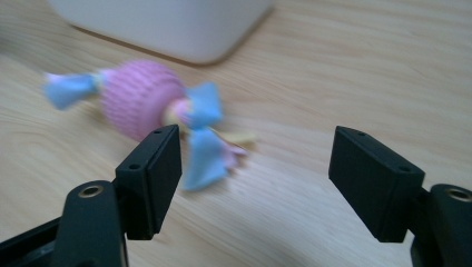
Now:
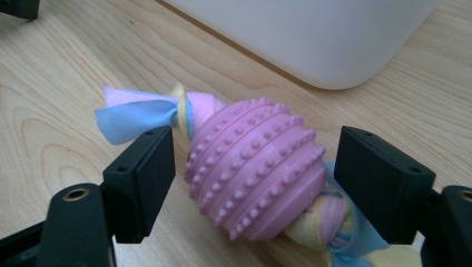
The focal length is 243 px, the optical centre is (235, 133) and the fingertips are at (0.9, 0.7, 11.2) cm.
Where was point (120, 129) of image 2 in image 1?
[60, 94]
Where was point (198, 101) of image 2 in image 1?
[109, 72]
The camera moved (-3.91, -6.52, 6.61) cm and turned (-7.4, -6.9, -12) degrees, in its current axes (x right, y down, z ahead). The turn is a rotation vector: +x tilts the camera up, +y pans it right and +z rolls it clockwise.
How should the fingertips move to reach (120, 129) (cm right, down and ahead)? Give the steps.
In image 1: (60, 94)
Lens distortion: small
Without the rotation = (60, 94) rotated by (7.4, 6.9, 12) degrees = (110, 33)
Parallax in y = 33 − 129 = -96 px
Pixels from centre = 33 − 133 = -100 px
Depth = (focal length × move down − pixels from centre × move ahead) / parallax = (243 × (-6.52) − (-100) × 6.61) / (-96) = (-1584.36 − (-661)) / (-96) = -923.36 / (-96) = 9.6 cm
Right of the camera = (x − centre x) × depth / focal length = (120 − 235) × 9.6 / 243 = -4.5 cm
Down from the camera = (y − centre y) × depth / focal length = (129 − 133) × 9.6 / 243 = -0.2 cm
Offset = (right, down, depth) − fingertips = (-4.5, -0.2, 9.6) − (0.9, 0.7, 11.2) = (-5.4, -0.9, -1.6) cm
Would closing now pinch that exact spot? no
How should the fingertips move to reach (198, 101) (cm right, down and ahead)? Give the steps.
In image 1: (109, 72)
Lens distortion: small
Without the rotation = (109, 72) rotated by (7.4, 6.9, 12) degrees = (157, 19)
Parallax in y = 19 − 101 = -82 px
Pixels from centre = 19 − 133 = -114 px
Depth = (focal length × move down − pixels from centre × move ahead) / parallax = (243 × (-6.52) − (-114) × 6.61) / (-82) = (-1584.36 − (-753.54)) / (-82) = -830.82 / (-82) = 10.1 cm
Right of the camera = (x − centre x) × depth / focal length = (198 − 235) × 10.1 / 243 = -1.5 cm
Down from the camera = (y − centre y) × depth / focal length = (101 − 133) × 10.1 / 243 = -1.3 cm
Offset = (right, down, depth) − fingertips = (-1.5, -1.3, 10.1) − (0.9, 0.7, 11.2) = (-2.4, -2.0, -1.1) cm
Would closing now pinch that exact spot? no
